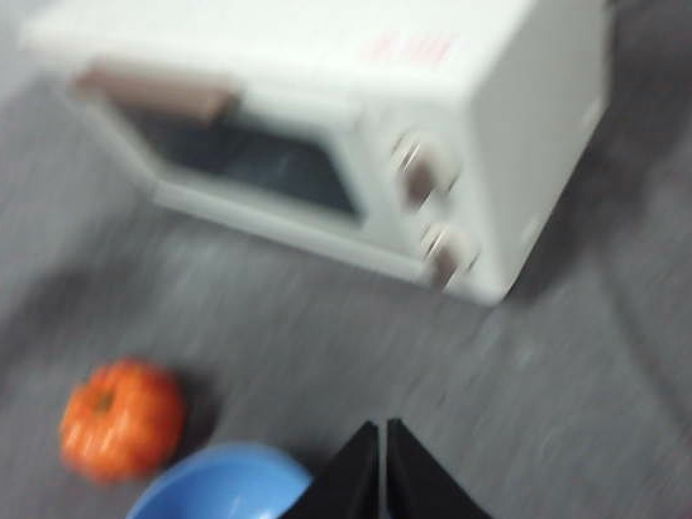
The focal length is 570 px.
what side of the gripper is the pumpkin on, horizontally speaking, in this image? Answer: left
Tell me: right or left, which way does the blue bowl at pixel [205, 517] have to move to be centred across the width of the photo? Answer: right
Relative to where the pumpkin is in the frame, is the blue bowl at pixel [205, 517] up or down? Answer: down
